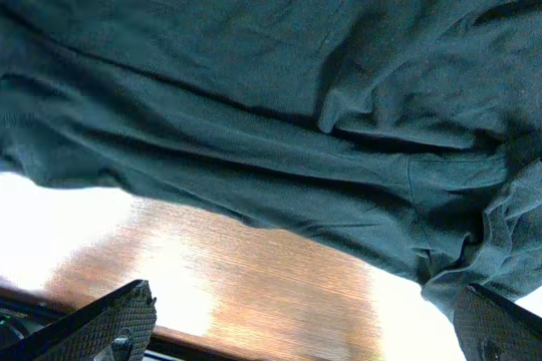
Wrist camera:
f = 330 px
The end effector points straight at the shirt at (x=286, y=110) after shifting 17 millimetres to the left and 7 millimetres up.
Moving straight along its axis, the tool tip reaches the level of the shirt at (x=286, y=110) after 214 millimetres.
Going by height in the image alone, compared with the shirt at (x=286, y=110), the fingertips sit lower.
